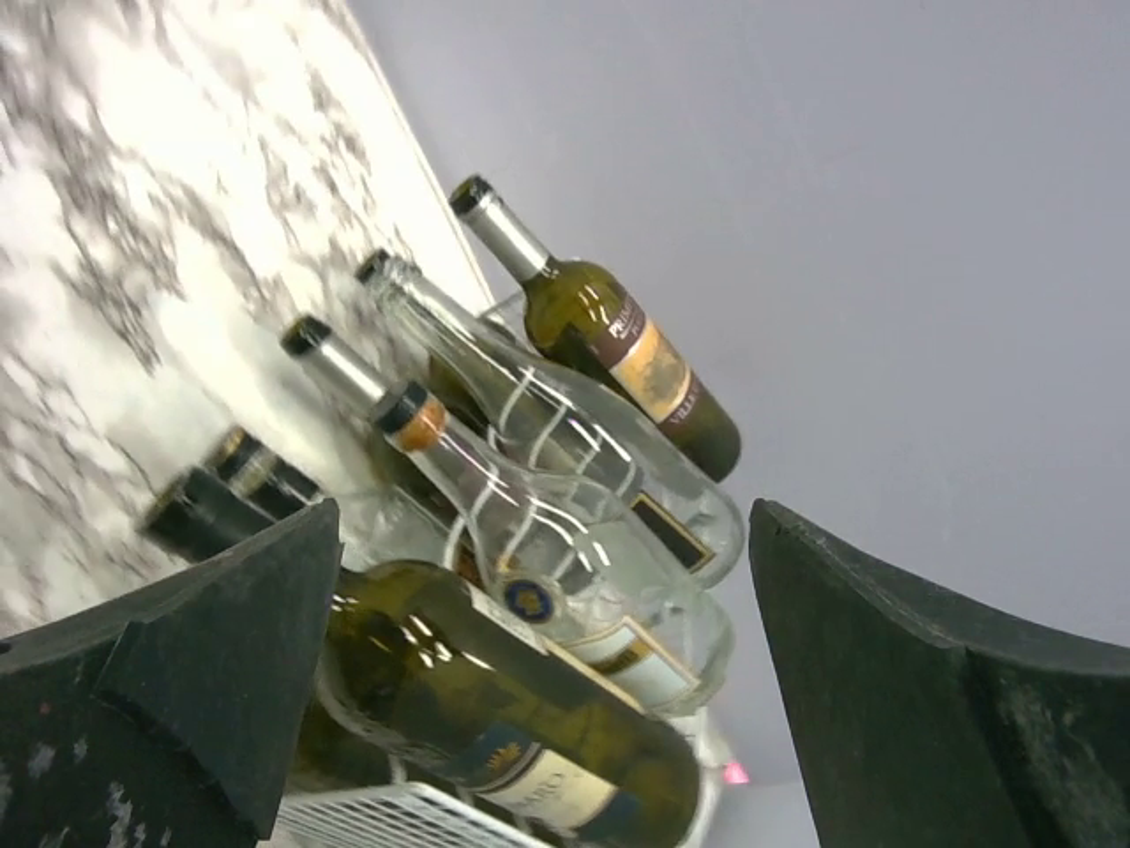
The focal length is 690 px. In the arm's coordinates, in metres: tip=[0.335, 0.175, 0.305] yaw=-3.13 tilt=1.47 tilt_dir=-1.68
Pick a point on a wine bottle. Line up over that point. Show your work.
Wine bottle: pixel (587, 325)
Where the gripper would land: (58, 691)
Gap right in the image ≈ 0.179 m
Gap up in the image ≈ 0.235 m
Image right, in the arm's axes = (cos(yaw), sin(yaw)) = (cos(-3.13), sin(-3.13)) = (-1.000, -0.012)
Image up, in the arm's axes = (-sin(yaw), cos(yaw)) = (0.012, -1.000)
Move = gap right · image right + gap up · image up = 0.179 · (-1.000, -0.012) + 0.235 · (0.012, -1.000) = (-0.176, -0.237) m
New position = tip + move = (0.335, 0.175) + (-0.176, -0.237) = (0.159, -0.062) m
Length of the move = √((-0.176)² + (-0.237)²) = 0.295 m
Already lined up (within 0.02 m)? 0.295 ≥ 0.02, so no
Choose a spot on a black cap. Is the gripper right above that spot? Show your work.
Black cap: pixel (308, 331)
Where the gripper would land: (58, 691)
Gap right in the image ≈ 0.045 m
Gap up in the image ≈ 0.203 m
Image right, in the arm's axes = (cos(yaw), sin(yaw)) = (cos(-3.13), sin(-3.13)) = (-1.000, -0.012)
Image up, in the arm's axes = (-sin(yaw), cos(yaw)) = (0.012, -1.000)
Move = gap right · image right + gap up · image up = 0.045 · (-1.000, -0.012) + 0.203 · (0.012, -1.000) = (-0.043, -0.204) m
New position = tip + move = (0.335, 0.175) + (-0.043, -0.204) = (0.292, -0.029) m
Length of the move = √((-0.043)² + (-0.204)²) = 0.208 m
Lined up (within 0.02 m)? 0.208 ≥ 0.02, so no
